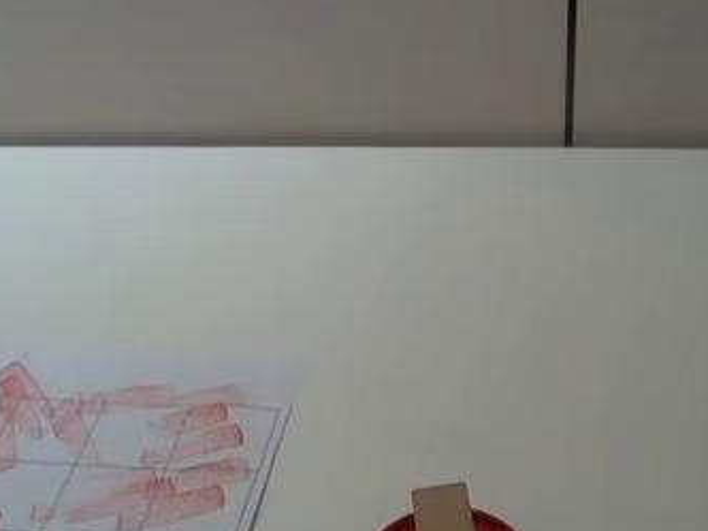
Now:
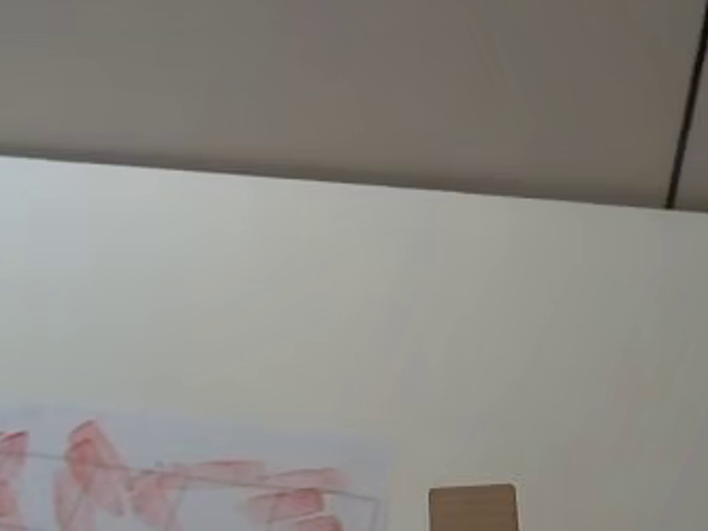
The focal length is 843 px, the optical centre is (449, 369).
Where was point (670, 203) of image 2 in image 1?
[568, 141]
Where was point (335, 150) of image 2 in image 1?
[249, 116]
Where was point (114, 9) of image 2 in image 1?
out of view
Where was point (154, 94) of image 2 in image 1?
[78, 75]
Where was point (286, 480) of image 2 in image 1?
[195, 398]
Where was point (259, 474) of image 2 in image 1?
[170, 394]
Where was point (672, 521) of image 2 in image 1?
[552, 409]
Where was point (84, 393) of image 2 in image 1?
[12, 338]
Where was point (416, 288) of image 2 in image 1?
[322, 230]
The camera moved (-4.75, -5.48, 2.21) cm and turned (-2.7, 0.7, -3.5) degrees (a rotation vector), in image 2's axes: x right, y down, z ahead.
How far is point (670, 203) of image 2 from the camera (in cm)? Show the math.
Same point in image 1: (568, 141)
Lens distortion: small
Corrected for the turn = (568, 141) rotated by (2.7, -0.7, 3.5) degrees = (574, 106)
Parallax in y = 106 - 203 = -97 px
Pixels from centre = 106 - 369 = -263 px
Depth = (focal length * move down - pixels from centre * move ahead) / parallax = (843 * (-5.48) - (-263) * 2.21) / (-97) = (-4619.64 - (-581.23)) / (-97) = -4038.41 / (-97) = 41.6 cm
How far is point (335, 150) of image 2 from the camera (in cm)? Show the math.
Same point in image 1: (249, 116)
Lens distortion: small
Corrected for the turn = (249, 116) rotated by (2.7, -0.7, 3.5) degrees = (252, 59)
Parallax in y = 59 - 150 = -91 px
Pixels from centre = 59 - 369 = -310 px
Depth = (focal length * move down - pixels from centre * move ahead) / parallax = (843 * (-5.48) - (-310) * 2.21) / (-91) = (-4619.64 - (-685.1)) / (-91) = -3934.54 / (-91) = 43.2 cm
